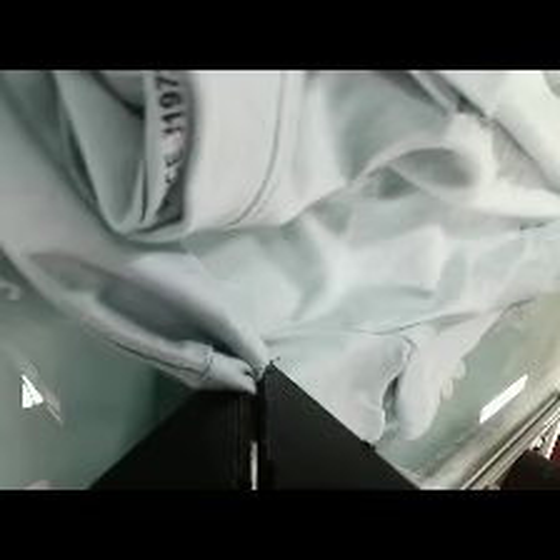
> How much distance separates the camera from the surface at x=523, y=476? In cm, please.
approx. 62.4 cm
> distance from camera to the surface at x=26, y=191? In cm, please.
approx. 13.8 cm
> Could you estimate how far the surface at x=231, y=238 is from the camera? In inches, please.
approx. 7.9 in
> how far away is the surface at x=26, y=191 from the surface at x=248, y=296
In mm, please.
approx. 95 mm
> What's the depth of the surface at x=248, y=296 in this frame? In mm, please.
approx. 215 mm
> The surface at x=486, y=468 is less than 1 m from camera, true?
yes
